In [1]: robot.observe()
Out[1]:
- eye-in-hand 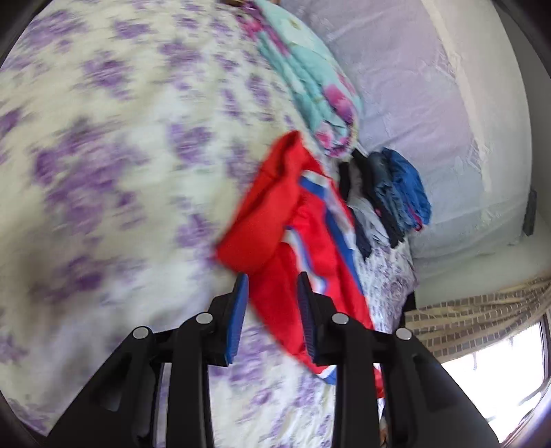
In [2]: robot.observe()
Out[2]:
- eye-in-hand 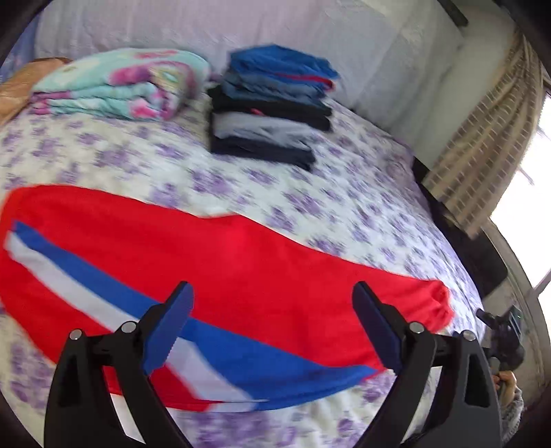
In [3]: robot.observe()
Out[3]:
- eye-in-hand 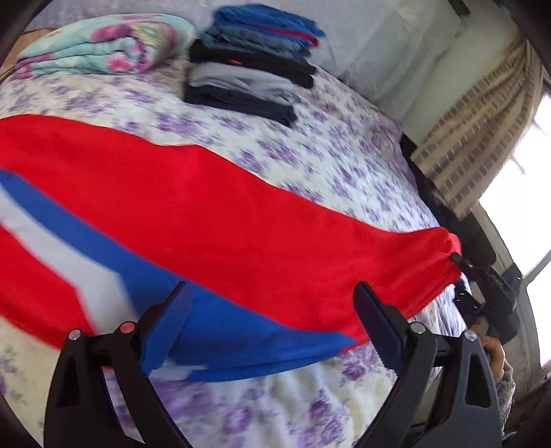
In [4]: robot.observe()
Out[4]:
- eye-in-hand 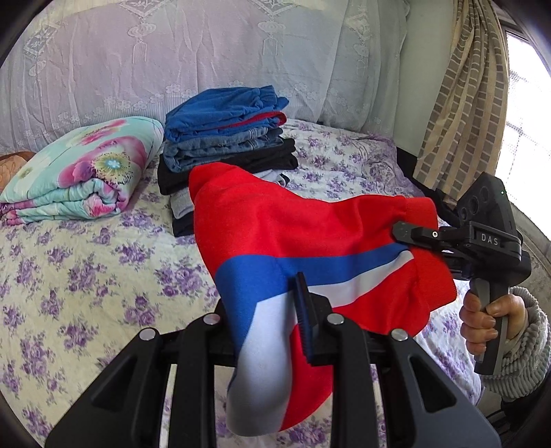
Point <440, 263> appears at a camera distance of 5.5in.
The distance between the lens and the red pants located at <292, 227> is 5.8in.
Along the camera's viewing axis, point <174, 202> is 13.1in out.
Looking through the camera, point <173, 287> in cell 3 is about 4.5in away.
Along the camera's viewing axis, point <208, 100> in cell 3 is 12.6in out.
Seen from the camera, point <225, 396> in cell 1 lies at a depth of 4.3in.
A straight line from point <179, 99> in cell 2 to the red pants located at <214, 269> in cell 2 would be 14.3in long.
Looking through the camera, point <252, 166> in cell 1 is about 8.7in away.
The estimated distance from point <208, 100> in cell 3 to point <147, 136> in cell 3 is 7.0in.
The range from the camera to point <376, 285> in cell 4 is 5.5in.
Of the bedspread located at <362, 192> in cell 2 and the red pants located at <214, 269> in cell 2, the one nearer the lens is the red pants.
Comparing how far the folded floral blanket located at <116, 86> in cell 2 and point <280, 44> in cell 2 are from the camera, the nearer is the folded floral blanket located at <116, 86> in cell 2.
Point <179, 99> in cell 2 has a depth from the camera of 13.5in.
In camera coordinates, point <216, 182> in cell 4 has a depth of 5.9in.
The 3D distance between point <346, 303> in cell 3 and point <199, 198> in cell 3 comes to 6.2in.
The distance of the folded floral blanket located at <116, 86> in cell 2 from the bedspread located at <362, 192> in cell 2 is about 25.6in.
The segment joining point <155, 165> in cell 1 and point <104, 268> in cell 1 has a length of 2.9in.
